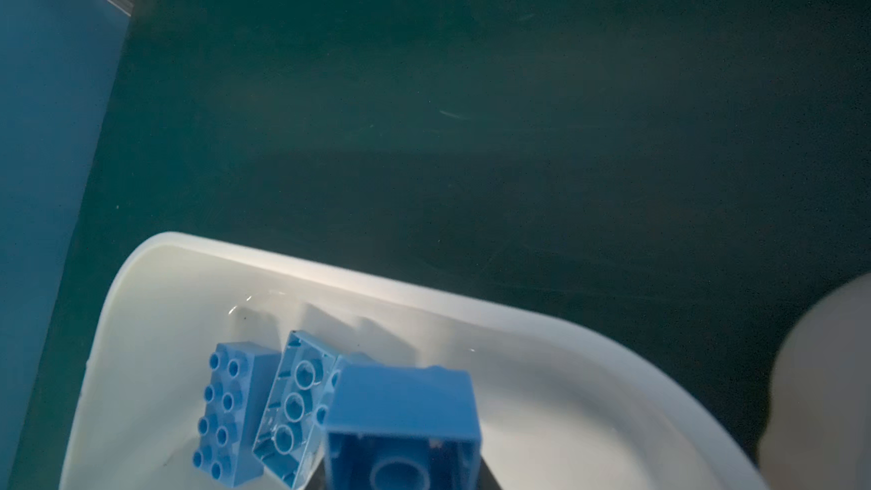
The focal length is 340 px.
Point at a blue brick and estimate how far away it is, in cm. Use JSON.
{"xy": [402, 430], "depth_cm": 6.6}
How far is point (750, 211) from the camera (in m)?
0.11
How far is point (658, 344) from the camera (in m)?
0.12
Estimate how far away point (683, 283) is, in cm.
11.4
